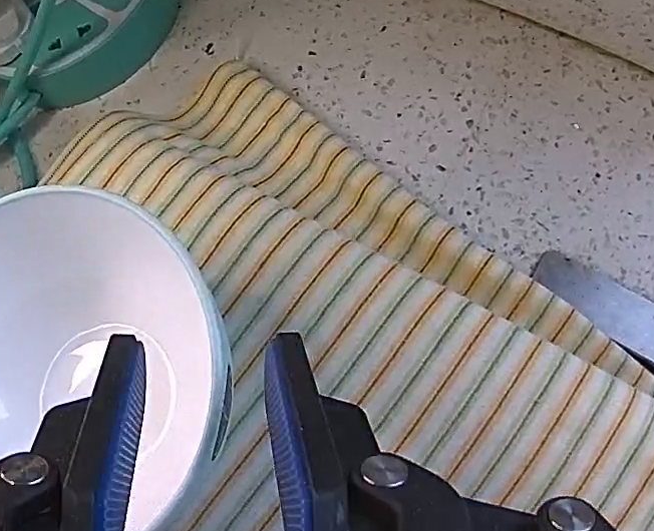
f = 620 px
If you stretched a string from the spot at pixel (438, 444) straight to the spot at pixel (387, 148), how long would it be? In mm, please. 123 mm
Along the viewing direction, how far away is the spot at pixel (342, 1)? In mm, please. 278 mm
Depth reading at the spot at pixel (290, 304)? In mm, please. 205 mm
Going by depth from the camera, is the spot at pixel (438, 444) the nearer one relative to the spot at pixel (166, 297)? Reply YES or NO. NO
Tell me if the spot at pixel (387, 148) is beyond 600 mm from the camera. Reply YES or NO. NO
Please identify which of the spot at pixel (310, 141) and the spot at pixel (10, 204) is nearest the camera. the spot at pixel (10, 204)
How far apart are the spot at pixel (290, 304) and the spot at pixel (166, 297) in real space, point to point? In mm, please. 56 mm
